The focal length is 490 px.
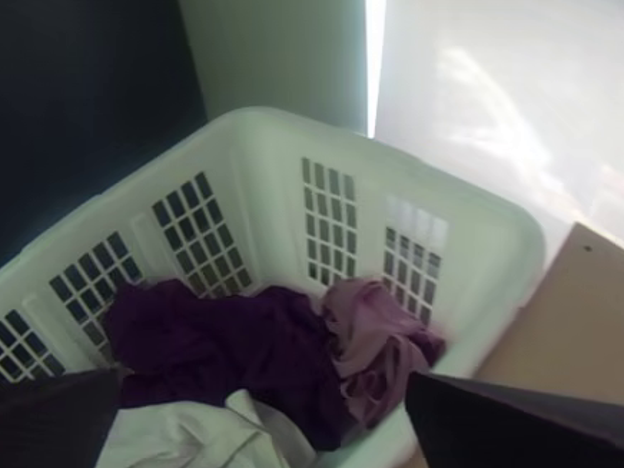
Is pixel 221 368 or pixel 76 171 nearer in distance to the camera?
pixel 221 368

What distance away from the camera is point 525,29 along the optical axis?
547mm

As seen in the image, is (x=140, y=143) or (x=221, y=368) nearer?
(x=221, y=368)

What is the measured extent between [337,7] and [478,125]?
29.3 cm

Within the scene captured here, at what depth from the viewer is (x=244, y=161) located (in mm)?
604

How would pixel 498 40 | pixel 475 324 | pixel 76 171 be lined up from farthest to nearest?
pixel 76 171 > pixel 498 40 > pixel 475 324

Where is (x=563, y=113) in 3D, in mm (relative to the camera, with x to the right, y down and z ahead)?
(333, -160, 579)

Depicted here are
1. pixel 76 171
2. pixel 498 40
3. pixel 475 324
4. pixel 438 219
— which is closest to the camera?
pixel 475 324

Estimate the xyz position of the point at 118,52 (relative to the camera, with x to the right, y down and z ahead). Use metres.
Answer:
(-0.411, -0.401, 0.962)

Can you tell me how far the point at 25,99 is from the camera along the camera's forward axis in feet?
2.760

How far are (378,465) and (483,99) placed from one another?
0.551 metres

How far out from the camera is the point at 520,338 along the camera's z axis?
1.143ft

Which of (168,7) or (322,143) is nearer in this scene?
(322,143)

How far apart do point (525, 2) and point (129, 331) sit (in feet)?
2.042

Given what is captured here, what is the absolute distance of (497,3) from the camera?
0.552m

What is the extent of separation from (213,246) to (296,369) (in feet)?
0.660

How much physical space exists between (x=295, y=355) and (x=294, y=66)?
58.7 cm

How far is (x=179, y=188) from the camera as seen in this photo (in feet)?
1.858

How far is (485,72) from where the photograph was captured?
24.73 inches

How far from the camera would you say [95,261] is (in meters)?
0.516

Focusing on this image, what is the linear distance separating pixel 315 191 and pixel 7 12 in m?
0.703

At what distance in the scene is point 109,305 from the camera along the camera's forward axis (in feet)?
1.784

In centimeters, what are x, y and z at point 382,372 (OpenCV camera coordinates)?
(7.4, 14.1, 48.9)
